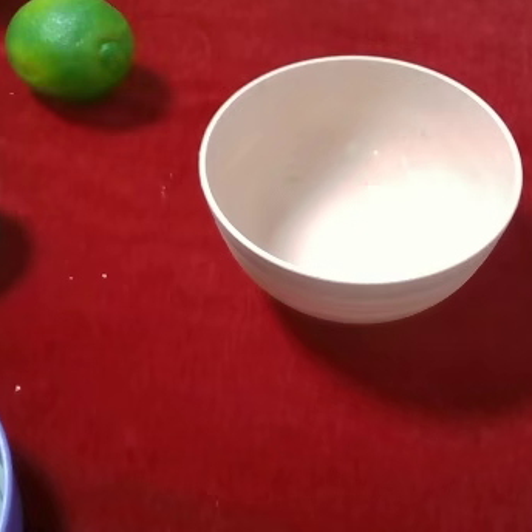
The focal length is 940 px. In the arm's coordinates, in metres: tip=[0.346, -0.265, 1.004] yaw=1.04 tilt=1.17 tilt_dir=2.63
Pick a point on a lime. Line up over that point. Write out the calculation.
Lime: pixel (71, 44)
Where the gripper would land: below the picture
Error right in the picture ≈ -0.111 m
Error up in the picture ≈ 0.356 m
Picture right, in the arm's axes = (cos(yaw), sin(yaw)) = (cos(1.04), sin(1.04)) = (0.506, 0.862)
Picture up, in the arm's axes = (-sin(yaw), cos(yaw)) = (-0.862, 0.506)
Move = error right × picture right + error up × picture up = -0.111 × (0.506, 0.862) + 0.356 × (-0.862, 0.506) = (-0.363, 0.084) m
New position = tip + move = (0.346, -0.265) + (-0.363, 0.084) = (-0.017, -0.181) m
Length of the move = √((-0.363)² + 0.084²) = 0.373 m
Lined up before moving (within 0.02 m)? 0.373 ≥ 0.02, so no
